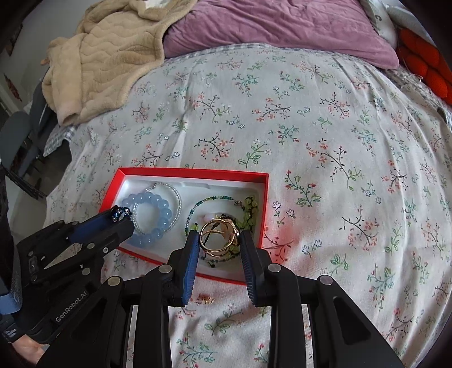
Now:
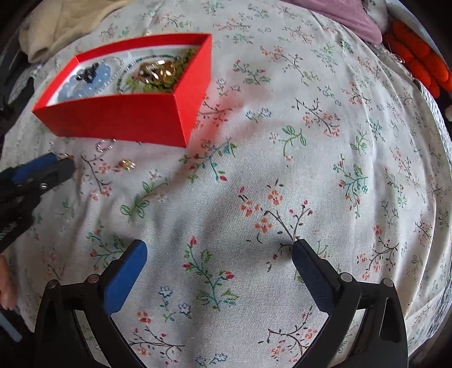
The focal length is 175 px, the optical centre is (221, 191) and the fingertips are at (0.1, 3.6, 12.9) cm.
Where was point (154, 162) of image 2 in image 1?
[231, 298]
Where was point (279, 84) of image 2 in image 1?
[329, 201]
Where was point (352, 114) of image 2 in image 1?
[390, 208]
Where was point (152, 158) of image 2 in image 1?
[228, 294]
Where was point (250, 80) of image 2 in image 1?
[302, 201]
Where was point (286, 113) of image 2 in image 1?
[335, 237]
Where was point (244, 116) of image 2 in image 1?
[301, 252]
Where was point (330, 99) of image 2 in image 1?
[371, 199]
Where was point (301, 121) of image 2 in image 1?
[346, 241]
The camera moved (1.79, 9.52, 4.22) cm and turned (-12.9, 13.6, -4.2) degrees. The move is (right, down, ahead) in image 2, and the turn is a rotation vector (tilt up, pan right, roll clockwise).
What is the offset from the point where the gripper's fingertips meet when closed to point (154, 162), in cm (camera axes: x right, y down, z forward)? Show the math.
In image 1: (231, 298)
Lens distortion: too large to triangulate
Depth ≈ 13.5 cm
Right of the camera ≈ -5.5 cm
Down from the camera ≈ -2.4 cm
From the fingertips = (right, down, depth) - fingertips = (-5.5, -2.4, 13.5) - (0.1, 3.6, 12.9) = (-5.6, -6.0, 0.6) cm
If I closed now, would that point be between the fingertips? no
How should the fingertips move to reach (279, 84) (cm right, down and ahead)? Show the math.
In image 1: (329, 201)
Lens distortion: too large to triangulate
Depth ≈ 15.9 cm
Right of the camera ≈ 6.5 cm
Down from the camera ≈ -11.9 cm
From the fingertips = (right, down, depth) - fingertips = (6.5, -11.9, 15.9) - (0.1, 3.6, 12.9) = (6.4, -15.5, 3.0) cm
If I closed now, would that point be between the fingertips? no
